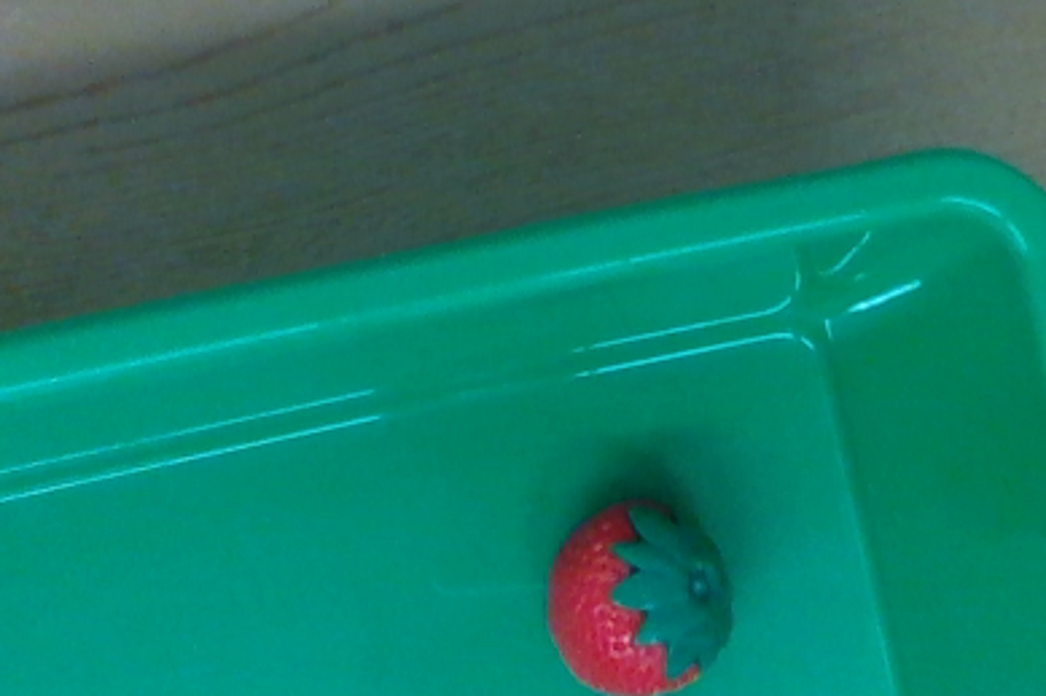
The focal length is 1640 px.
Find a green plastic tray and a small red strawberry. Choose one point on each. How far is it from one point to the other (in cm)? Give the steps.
Green plastic tray: at (189, 565), depth ≈ 41.3 cm
Small red strawberry: at (638, 576), depth ≈ 38.0 cm
Difference across the image ≈ 11.3 cm
Depth difference = 41.3 − 38.0 = 3.3 cm
Straight-line distance = √(difference across the image² + depth difference²) = √(11.3² + 3.3²) = 11.8 cm
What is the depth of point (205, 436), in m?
0.414
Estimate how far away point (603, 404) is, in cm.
42.2
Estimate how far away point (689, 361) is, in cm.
42.5
